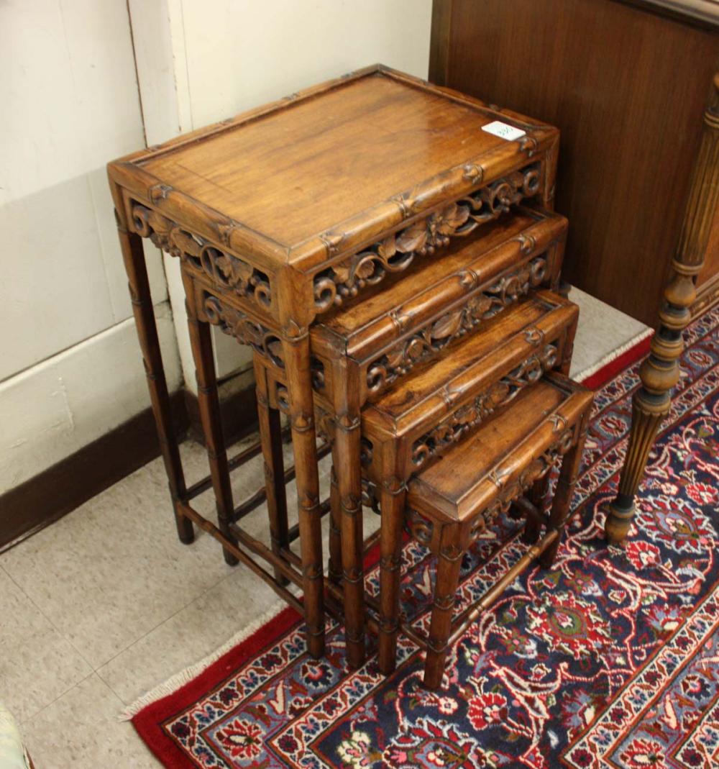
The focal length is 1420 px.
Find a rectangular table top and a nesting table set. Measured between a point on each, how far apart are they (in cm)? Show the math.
Rectangular table top: pixel (330, 164), depth: about 195.3 cm
Nesting table set: pixel (372, 334), depth: about 183.6 cm
Gap across the image: about 24.4 cm
Depth gap = 195.3 - 183.6 = 11.7 cm
Total distance = sqrt(gap across the image^2 + depth gap^2) = sqrt(24.4^2 + 11.7^2) = 27.1 cm
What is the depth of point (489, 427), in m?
2.064
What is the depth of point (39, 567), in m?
2.398
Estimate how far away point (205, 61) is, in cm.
215.9
